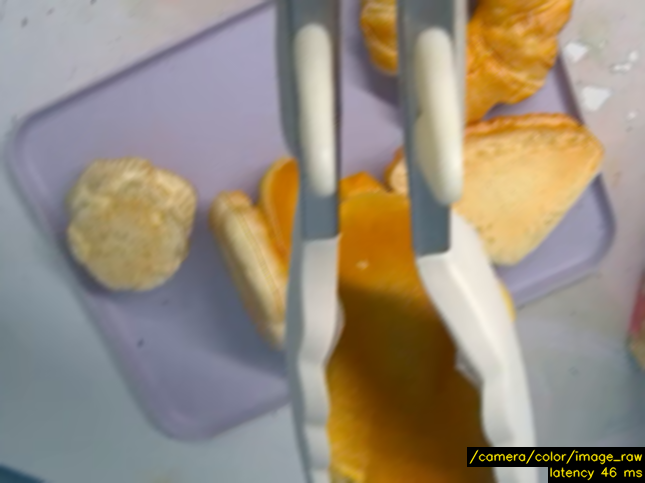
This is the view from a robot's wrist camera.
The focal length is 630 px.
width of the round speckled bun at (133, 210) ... 8.2 cm.
